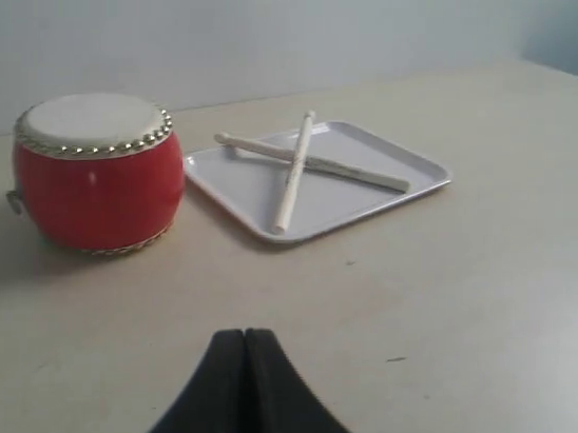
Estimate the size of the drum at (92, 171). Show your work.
Actual size ~ 13.5 cm
Edge pixels: (13, 163), (184, 181)
Apparent size = sqrt((184 - 13)**2 + (181 - 163)**2) = 172 px
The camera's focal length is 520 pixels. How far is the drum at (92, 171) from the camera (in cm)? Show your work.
Depth = focal length * actual size / apparent size = 520 * 13.5 / 172 = 40.8 cm
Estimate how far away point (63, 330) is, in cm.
36.4
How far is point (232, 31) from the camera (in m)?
0.70
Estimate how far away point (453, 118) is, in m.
0.73
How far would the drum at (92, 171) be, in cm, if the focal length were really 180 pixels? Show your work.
Depth = focal length * actual size / apparent size = 180 * 13.5 / 172 = 14.1 cm
